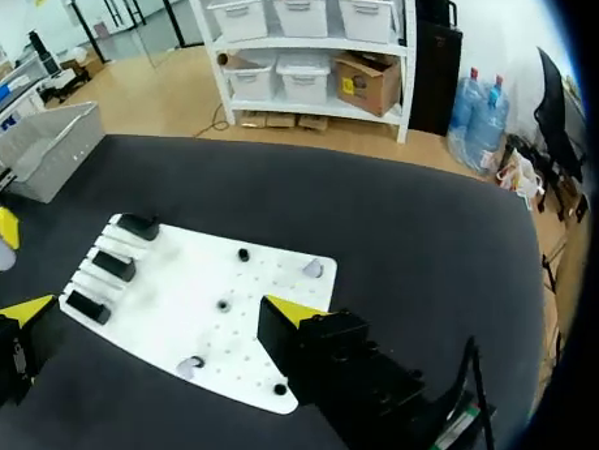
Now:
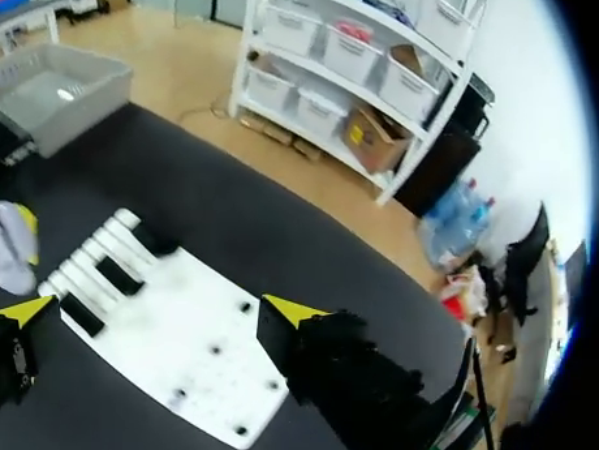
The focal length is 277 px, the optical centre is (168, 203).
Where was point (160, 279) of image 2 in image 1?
[156, 258]
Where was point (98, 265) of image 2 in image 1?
[94, 261]
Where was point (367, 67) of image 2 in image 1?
[322, 16]
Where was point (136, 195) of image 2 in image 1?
[126, 199]
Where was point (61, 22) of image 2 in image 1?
[50, 102]
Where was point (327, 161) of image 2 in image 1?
[335, 124]
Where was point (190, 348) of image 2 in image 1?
[198, 312]
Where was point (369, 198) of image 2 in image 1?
[389, 140]
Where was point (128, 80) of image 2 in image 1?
[95, 114]
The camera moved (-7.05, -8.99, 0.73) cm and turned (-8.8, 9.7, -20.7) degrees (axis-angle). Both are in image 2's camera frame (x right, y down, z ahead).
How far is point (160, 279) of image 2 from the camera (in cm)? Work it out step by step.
Match in image 1: (156, 258)
Lens distortion: small
Corrected for the turn = (156, 258) rotated by (8.8, -9.7, 20.7) degrees = (98, 200)
Shift in y = 200 - 279 = -79 px
Pixels from centre = 200 - 203 = -3 px
Depth = (focal length * move down - pixels from centre * move ahead) / shift = (277 * (-8.99) - (-3) * 0.73) / (-79) = (-2490.23 - (-2.19)) / (-79) = -2488.04 / (-79) = 31.5 cm
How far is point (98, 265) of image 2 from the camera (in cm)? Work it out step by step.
Match in image 1: (94, 261)
Lens distortion: small
Corrected for the turn = (94, 261) rotated by (8.8, -9.7, 20.7) degrees = (34, 181)
Shift in y = 181 - 265 = -84 px
Pixels from centre = 181 - 203 = -22 px
Depth = (focal length * move down - pixels from centre * move ahead) / shift = (277 * (-8.99) - (-22) * 0.73) / (-84) = (-2490.23 - (-16.06)) / (-84) = -2474.17 / (-84) = 29.5 cm
